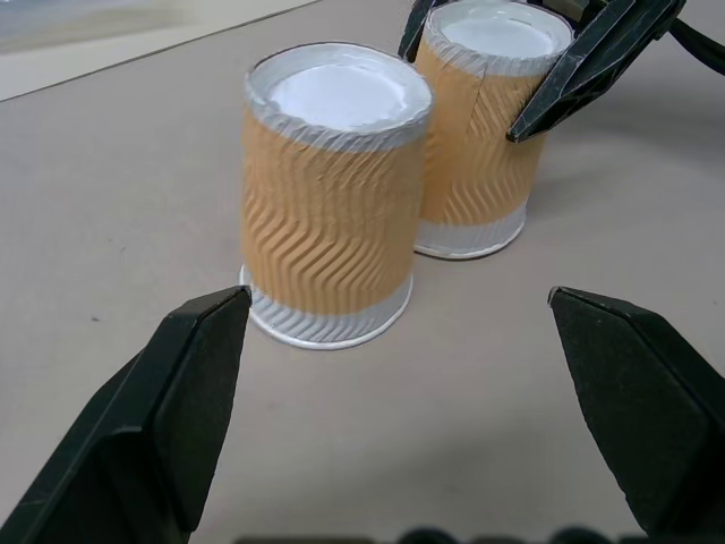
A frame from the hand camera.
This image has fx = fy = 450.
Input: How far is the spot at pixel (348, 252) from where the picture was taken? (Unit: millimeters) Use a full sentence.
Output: The image puts the spot at pixel (348, 252) at a depth of 154 mm.
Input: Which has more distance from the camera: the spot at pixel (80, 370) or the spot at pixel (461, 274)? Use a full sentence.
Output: Comparing the spot at pixel (461, 274) with the spot at pixel (80, 370), the object at greater depth is the spot at pixel (461, 274).
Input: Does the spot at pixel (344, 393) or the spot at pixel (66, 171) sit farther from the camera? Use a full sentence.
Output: As for the spot at pixel (344, 393) and the spot at pixel (66, 171), the farther away is the spot at pixel (66, 171).
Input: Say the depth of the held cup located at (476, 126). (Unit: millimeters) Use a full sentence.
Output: The z-distance from the camera to the held cup located at (476, 126) is 173 mm.
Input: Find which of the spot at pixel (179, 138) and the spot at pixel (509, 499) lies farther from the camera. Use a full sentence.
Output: Comparing the spot at pixel (179, 138) with the spot at pixel (509, 499), the object at greater depth is the spot at pixel (179, 138).
